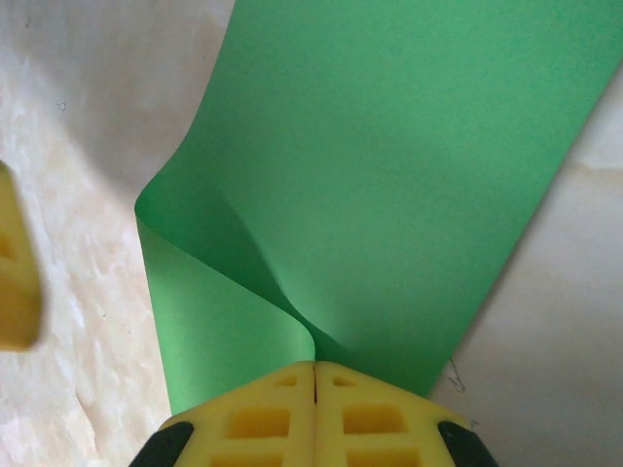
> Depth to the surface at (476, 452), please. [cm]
5.6cm
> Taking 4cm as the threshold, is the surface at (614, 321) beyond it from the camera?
yep
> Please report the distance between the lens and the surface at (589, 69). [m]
0.068m
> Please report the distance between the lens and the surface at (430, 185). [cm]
8.2cm
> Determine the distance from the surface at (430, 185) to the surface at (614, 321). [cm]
4.1cm
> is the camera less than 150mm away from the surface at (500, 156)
yep
